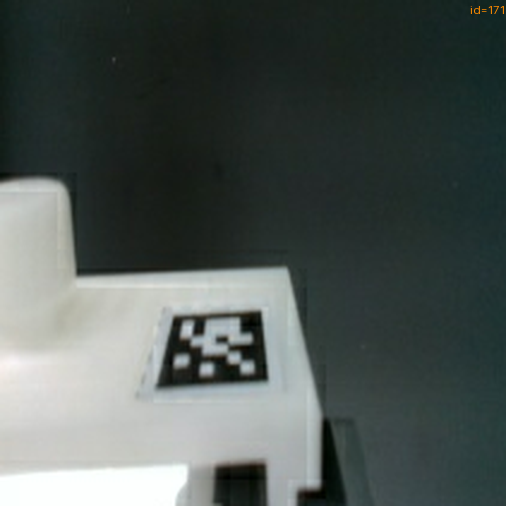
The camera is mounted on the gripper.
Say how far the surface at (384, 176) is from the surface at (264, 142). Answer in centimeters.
5.6cm.
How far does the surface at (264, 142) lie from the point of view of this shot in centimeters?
16.7cm.
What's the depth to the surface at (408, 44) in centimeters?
16.8cm.
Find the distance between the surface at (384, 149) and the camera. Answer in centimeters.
17.2cm.
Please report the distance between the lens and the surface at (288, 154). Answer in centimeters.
16.8cm.
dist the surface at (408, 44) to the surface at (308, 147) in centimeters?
5.1cm.
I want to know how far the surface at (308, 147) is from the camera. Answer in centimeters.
16.9cm.
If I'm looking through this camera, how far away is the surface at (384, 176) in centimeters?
17.3cm.
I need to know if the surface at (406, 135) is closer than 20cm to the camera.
Yes.
